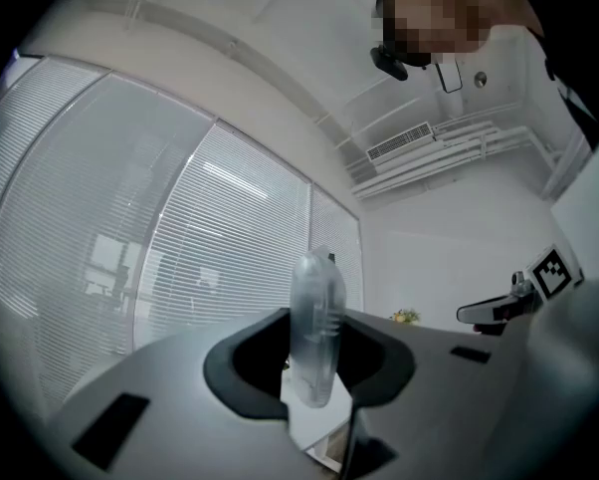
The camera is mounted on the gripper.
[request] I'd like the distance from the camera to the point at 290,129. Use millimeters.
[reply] roughly 1392 millimeters
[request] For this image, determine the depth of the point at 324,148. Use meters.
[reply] roughly 1.853 meters
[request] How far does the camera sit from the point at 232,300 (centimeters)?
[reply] roughly 76.5 centimeters
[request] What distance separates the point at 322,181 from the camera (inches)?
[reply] roughly 64.0 inches
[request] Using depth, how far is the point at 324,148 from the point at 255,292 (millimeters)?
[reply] roughly 1953 millimeters
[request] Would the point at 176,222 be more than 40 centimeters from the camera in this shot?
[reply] yep
